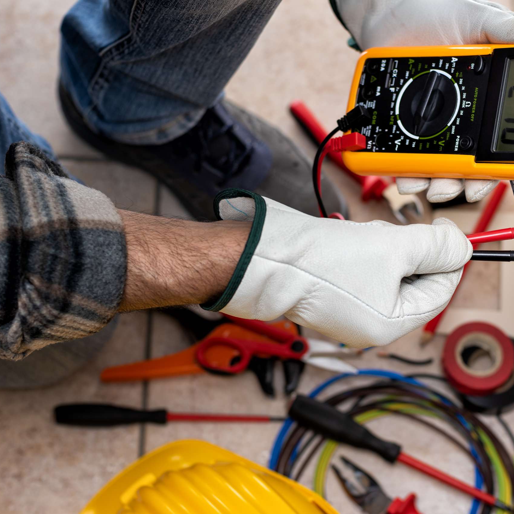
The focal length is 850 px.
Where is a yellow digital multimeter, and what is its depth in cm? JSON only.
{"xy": [483, 112], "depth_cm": 63.8}
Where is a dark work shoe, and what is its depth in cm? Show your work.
Pixel: (218, 160)
Opposite edges: (68, 123), (343, 199)
Apparent span = √((343 - 68)² + (199 - 123)²) = 285 px
Actual span ≈ 29.8 cm
Distance = focal length · actual span / apparent span = 850 · 29.8 / 285 = 88.9 cm
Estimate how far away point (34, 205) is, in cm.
55.2
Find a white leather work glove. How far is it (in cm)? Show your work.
Pixel: (340, 270)
Opposite edges: (238, 261), (456, 284)
Apparent span = √((456 - 238)² + (284 - 261)²) = 219 px
Actual span ≈ 15.4 cm
Distance = focal length · actual span / apparent span = 850 · 15.4 / 219 = 59.8 cm
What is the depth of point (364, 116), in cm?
67.2
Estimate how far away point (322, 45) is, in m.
0.992
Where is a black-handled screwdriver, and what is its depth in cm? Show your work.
Pixel: (139, 417)
Opposite edges: (53, 415), (282, 419)
Apparent span = √((282 - 53)² + (419 - 415)²) = 229 px
Actual span ≈ 22.5 cm
Distance = focal length · actual span / apparent span = 850 · 22.5 / 229 = 83.5 cm
